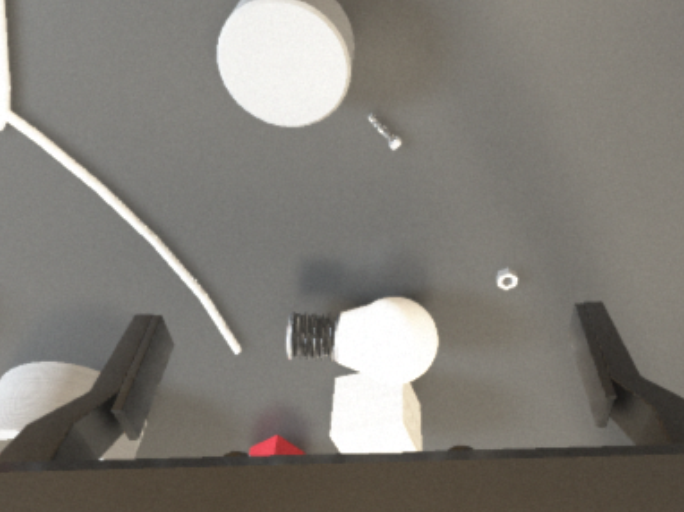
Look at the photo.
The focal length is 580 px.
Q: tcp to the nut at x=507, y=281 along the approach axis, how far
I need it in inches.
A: Roughly 5.1 in ahead of the tips.
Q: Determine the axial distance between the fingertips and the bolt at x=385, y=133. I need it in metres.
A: Roughly 0.129 m ahead of the tips.
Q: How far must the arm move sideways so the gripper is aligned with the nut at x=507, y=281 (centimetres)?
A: Maybe 6.5 cm to the right.
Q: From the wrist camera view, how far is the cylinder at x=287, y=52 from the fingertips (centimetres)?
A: The gap is 11.4 cm.
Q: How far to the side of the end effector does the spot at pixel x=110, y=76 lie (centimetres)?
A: Best guess: 10.9 cm to the left.
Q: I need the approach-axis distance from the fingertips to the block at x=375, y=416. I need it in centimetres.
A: Looks like 9.8 cm.
